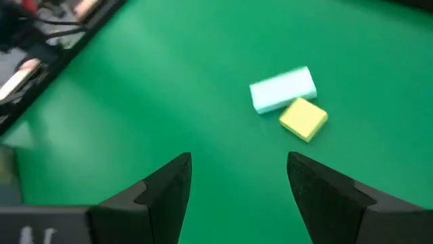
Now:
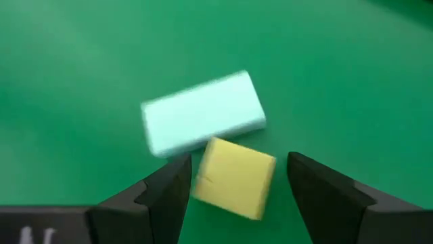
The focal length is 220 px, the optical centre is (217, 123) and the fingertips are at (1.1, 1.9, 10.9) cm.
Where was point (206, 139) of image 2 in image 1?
[282, 103]
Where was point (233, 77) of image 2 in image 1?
[299, 69]
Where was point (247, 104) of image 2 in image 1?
[306, 83]
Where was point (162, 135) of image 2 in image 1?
[260, 100]
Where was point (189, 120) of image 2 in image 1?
[274, 93]
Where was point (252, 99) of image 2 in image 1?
[309, 81]
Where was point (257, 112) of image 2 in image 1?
[311, 87]
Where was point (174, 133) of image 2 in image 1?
[266, 99]
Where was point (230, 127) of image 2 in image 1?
[296, 96]
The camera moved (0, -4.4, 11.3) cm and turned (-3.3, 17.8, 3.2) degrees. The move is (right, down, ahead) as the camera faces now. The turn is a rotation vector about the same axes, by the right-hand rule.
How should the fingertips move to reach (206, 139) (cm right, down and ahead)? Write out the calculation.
In image 1: (282, 103)
Lens distortion: small
Without the rotation = (282, 103) rotated by (3.3, -17.8, -3.2) degrees = (211, 90)
Disparity in y = 90 - 139 = -49 px
Pixels from centre = 90 - 123 = -33 px
Depth = (focal length * move down - pixels from centre * move ahead) / disparity = (220 * (-4.4) - (-33) * 11.3) / (-49) = (-968 - (-372.9)) / (-49) = -595.1 / (-49) = 12.1 cm
Right of the camera = (x - centre x) * depth / focal length = (206 - 217) * 12.1 / 220 = -0.6 cm
Down from the camera = (y - centre y) * depth / focal length = (139 - 123) * 12.1 / 220 = 0.9 cm
From the fingertips = (right, down, depth) - fingertips = (-0.6, 0.9, 12.1) - (1.1, 1.9, 10.9) = (-1.7, -1.0, 1.2) cm
If I closed now, would that point be between the fingertips? maybe
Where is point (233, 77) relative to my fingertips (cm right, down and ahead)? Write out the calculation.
In image 1: (299, 69)
Lens distortion: small
Without the rotation = (299, 69) rotated by (3.3, -17.8, -3.2) degrees = (225, 57)
Disparity in y = 57 - 77 = -20 px
Pixels from centre = 57 - 123 = -66 px
Depth = (focal length * move down - pixels from centre * move ahead) / disparity = (220 * (-4.4) - (-66) * 11.3) / (-20) = (-968 - (-745.8)) / (-20) = -222.2 / (-20) = 11.1 cm
Right of the camera = (x - centre x) * depth / focal length = (233 - 217) * 11.1 / 220 = 0.8 cm
Down from the camera = (y - centre y) * depth / focal length = (77 - 123) * 11.1 / 220 = -2.3 cm
From the fingertips = (right, down, depth) - fingertips = (0.8, -2.3, 11.1) - (1.1, 1.9, 10.9) = (-0.3, -4.2, 0.2) cm
If I closed now, would that point be between the fingertips? no
